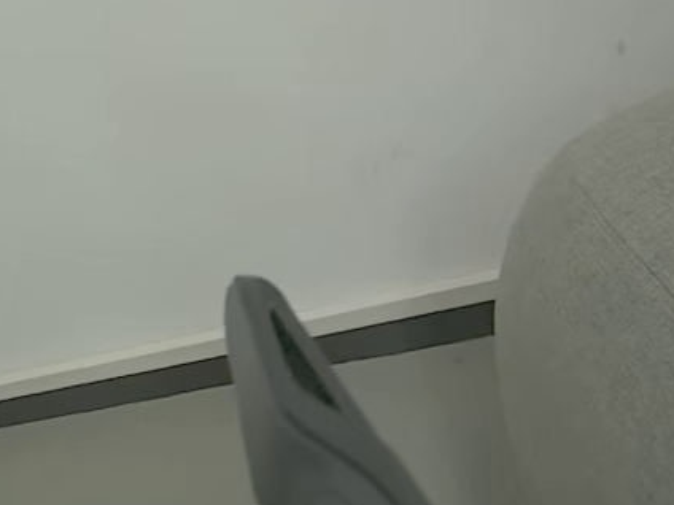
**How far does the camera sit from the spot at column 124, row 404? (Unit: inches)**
32.3 in

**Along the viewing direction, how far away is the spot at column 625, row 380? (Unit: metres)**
0.365 m

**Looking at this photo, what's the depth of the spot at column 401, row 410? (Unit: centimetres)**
76.6 cm

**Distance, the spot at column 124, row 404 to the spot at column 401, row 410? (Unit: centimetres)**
28.5 cm

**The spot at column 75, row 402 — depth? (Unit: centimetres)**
80.8 cm

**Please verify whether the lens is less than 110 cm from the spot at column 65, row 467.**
Yes

